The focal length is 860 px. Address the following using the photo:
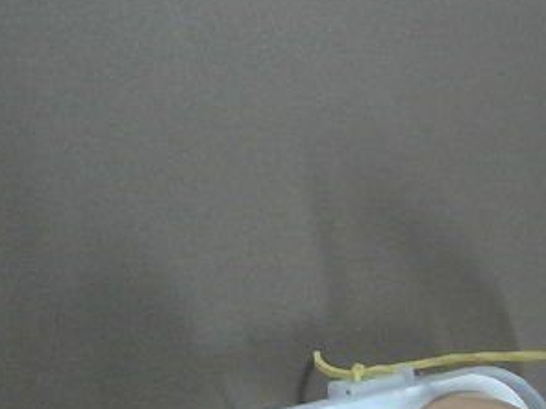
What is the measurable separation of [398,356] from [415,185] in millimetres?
54

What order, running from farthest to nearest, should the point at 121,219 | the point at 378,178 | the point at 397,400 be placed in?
the point at 378,178 → the point at 121,219 → the point at 397,400

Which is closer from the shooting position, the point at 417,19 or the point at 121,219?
the point at 121,219

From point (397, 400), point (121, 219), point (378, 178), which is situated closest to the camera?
point (397, 400)

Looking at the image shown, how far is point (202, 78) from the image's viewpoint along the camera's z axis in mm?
262

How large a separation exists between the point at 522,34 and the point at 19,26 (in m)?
0.17

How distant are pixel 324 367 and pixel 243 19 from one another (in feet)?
0.36

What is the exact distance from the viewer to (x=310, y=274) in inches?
10.25

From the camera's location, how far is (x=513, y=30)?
0.995 ft

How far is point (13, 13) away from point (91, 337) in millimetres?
93

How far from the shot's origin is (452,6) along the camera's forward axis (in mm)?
297

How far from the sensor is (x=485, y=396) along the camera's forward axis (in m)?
0.23

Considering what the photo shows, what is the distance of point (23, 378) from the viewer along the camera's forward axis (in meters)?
0.23

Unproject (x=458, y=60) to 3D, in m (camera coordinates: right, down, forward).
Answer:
(0.064, -0.050, 0.293)

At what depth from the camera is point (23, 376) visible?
0.23 meters

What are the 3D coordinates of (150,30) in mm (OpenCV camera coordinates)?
(-37, -52, 260)

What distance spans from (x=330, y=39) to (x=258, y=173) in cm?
5.3

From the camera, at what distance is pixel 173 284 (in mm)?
247

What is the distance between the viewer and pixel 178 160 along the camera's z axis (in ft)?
0.83

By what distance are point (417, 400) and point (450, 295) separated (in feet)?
0.18

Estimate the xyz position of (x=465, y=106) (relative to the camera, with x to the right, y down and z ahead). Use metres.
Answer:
(0.066, -0.034, 0.290)

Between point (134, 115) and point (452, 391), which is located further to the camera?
point (134, 115)

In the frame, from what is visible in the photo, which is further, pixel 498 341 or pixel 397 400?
pixel 498 341
